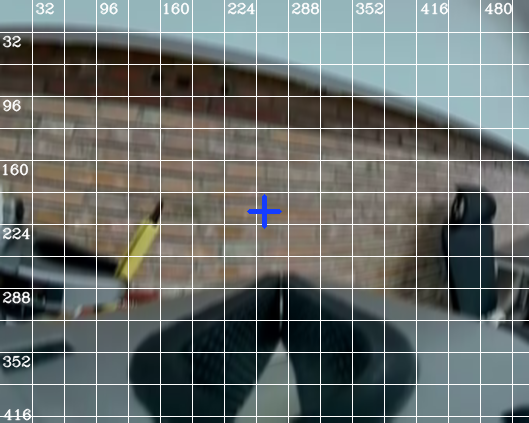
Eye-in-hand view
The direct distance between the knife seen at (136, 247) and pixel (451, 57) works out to 1199 mm.
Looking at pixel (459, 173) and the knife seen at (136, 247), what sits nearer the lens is the knife seen at (136, 247).
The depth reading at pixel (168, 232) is 622 mm.
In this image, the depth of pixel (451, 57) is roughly 656 mm.
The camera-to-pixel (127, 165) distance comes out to 563 mm.
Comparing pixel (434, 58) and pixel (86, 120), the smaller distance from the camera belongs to pixel (86, 120).
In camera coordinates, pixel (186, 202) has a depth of 621 mm.
